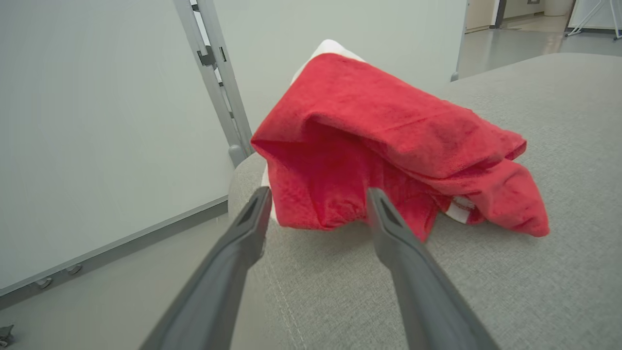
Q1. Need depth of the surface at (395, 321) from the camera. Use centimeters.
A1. Approximately 16.6 cm

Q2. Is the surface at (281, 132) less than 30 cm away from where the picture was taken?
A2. Yes

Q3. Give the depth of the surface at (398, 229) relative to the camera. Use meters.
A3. Approximately 0.084 m

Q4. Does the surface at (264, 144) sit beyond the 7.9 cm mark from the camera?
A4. Yes

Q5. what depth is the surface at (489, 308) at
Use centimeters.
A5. Approximately 15.6 cm

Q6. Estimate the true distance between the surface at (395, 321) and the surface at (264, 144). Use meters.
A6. Approximately 0.158 m

